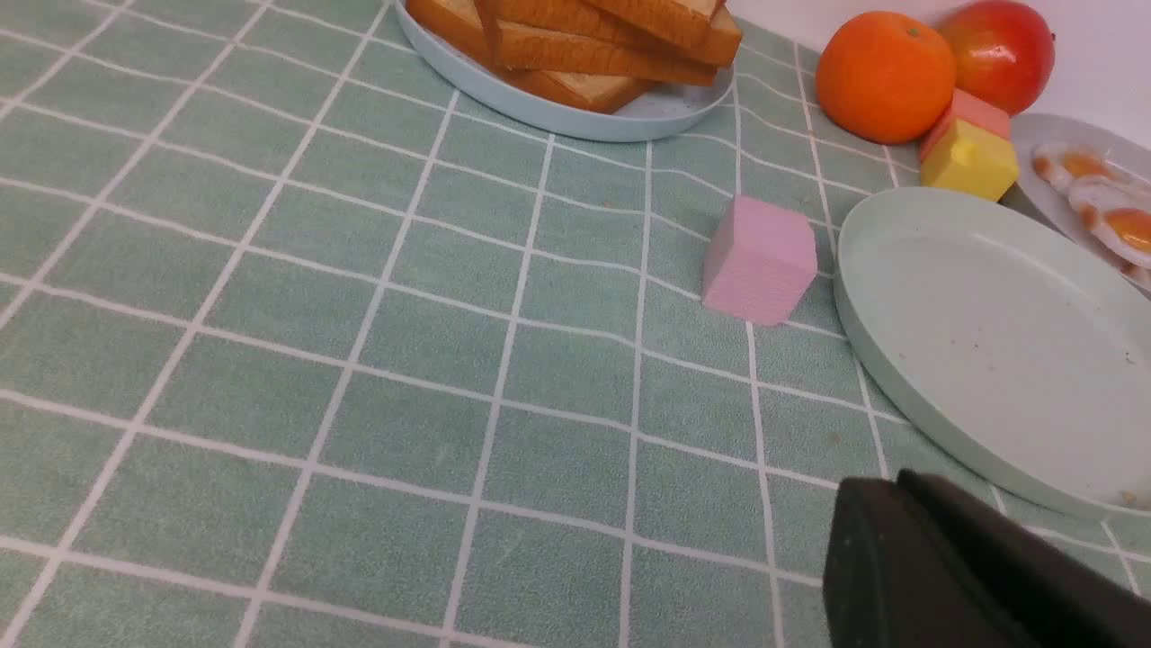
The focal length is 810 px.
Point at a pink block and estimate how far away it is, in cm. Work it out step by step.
Pixel: (760, 262)
Endpoints: (742, 319), (781, 207)
Size in pixels = √((781 − 742)² + (319 − 207)²) = 119 px
Real size ≈ 4.7 cm
Distance = focal length × real size ÷ size in pixels = 810 × 4.7 ÷ 119 = 32.0 cm
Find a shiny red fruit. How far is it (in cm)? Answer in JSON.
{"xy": [998, 54], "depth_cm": 46.4}
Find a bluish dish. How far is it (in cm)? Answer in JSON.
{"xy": [575, 121], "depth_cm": 36.9}
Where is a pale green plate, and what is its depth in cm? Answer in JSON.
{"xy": [1007, 351], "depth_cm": 36.1}
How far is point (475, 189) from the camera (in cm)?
33.0
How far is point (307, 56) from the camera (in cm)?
35.9
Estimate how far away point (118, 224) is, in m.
0.254
